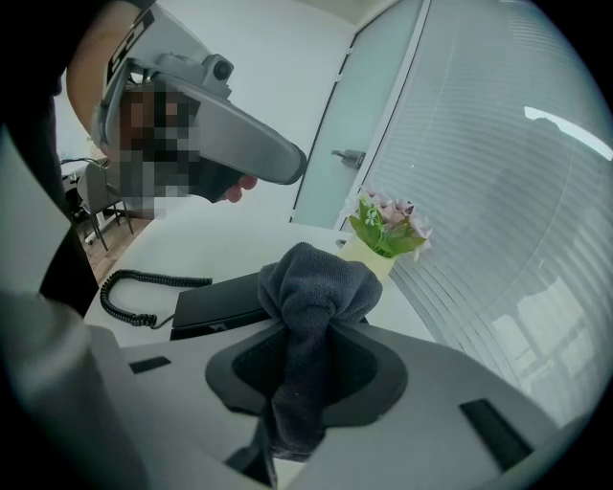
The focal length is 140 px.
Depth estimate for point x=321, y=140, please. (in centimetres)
Roughly 107.0 centimetres.
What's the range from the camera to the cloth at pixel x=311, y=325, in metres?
It's about 0.086 metres away.
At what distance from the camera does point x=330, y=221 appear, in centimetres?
It's 77.5 centimetres away.
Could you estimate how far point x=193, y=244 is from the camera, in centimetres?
Somewhere near 24.1 centimetres.
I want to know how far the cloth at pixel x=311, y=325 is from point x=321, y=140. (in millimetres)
Somewhere around 1364 millimetres.
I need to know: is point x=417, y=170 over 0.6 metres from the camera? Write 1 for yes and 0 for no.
0
